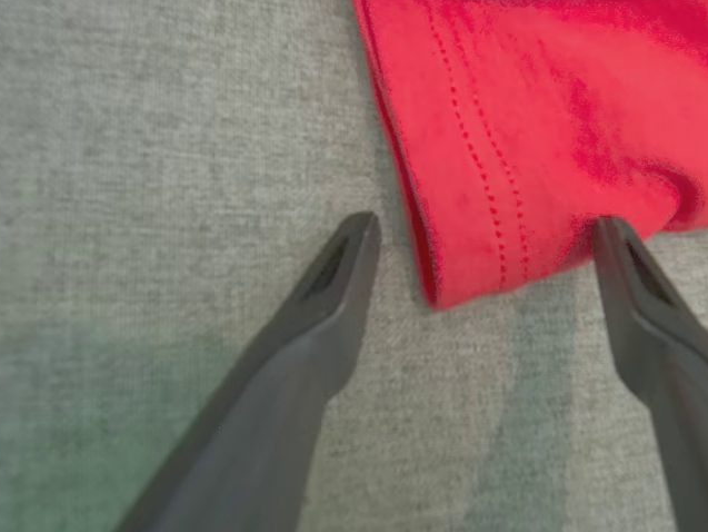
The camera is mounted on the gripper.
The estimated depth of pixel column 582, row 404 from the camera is 10.6 cm.
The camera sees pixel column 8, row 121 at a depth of 9.2 cm.
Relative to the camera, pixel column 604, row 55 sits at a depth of 11.3 cm.
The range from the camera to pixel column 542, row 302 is 10.6 cm.
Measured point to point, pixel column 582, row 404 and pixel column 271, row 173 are 7.4 cm apart.
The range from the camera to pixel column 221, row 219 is 9.6 cm.
